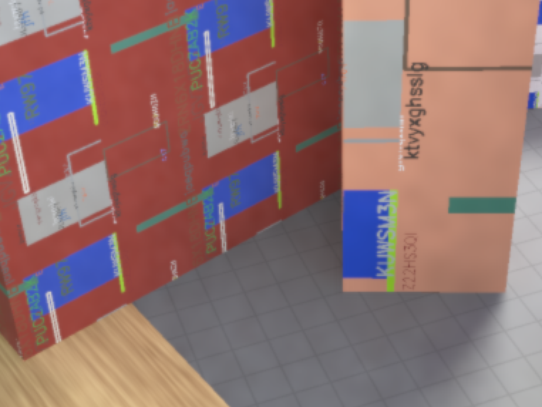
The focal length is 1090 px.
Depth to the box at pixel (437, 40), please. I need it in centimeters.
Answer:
39.6cm
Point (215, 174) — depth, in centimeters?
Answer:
47.0cm
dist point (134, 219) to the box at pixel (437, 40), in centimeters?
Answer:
14.6cm
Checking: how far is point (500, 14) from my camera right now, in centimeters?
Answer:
38.8cm
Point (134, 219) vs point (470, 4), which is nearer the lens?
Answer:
point (470, 4)
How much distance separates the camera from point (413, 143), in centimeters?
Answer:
42.5cm
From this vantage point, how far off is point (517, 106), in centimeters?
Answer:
41.2cm
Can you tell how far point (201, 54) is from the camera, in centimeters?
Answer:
43.1cm
